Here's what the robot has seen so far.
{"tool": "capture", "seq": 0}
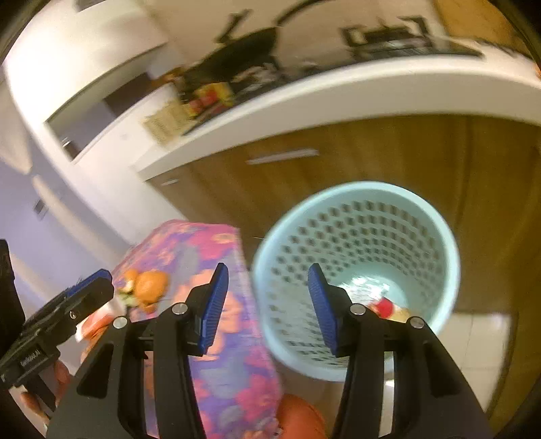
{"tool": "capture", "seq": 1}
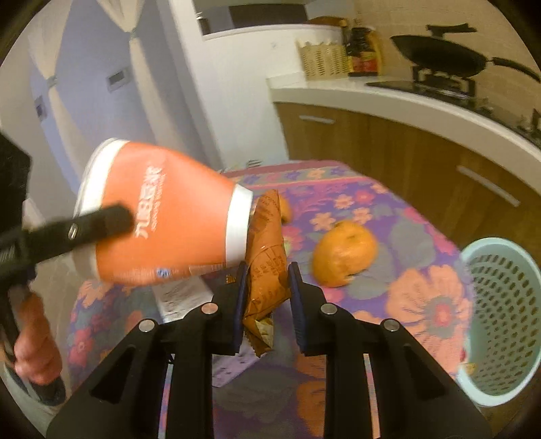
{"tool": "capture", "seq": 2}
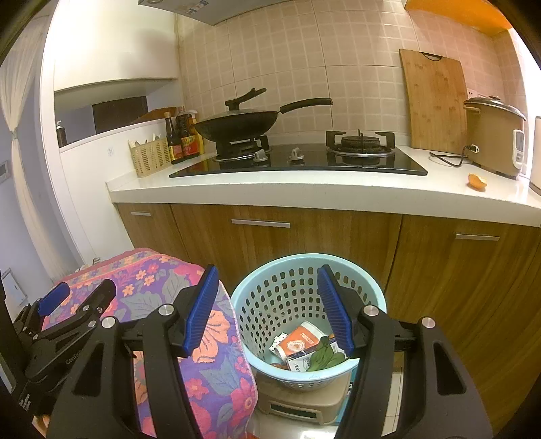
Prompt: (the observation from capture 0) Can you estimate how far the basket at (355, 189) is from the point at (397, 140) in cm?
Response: 10.1

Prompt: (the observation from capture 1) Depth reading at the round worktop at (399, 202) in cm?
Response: 23.5

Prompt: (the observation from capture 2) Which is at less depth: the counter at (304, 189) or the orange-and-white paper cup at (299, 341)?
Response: counter

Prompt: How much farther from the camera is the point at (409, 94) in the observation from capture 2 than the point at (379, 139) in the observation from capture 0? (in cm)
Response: 33.7

